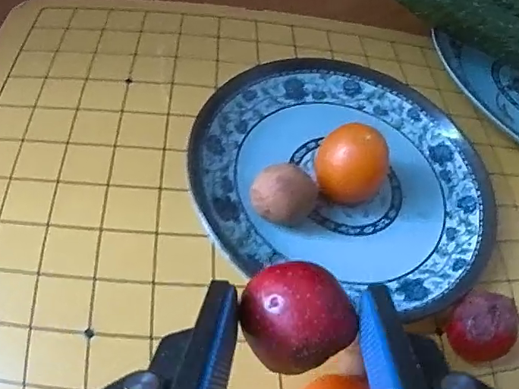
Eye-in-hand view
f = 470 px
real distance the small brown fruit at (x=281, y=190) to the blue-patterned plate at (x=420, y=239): 7.2 centimeters.
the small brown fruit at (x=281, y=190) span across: 2.5 centimeters.
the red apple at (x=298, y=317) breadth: 2.8 centimeters.
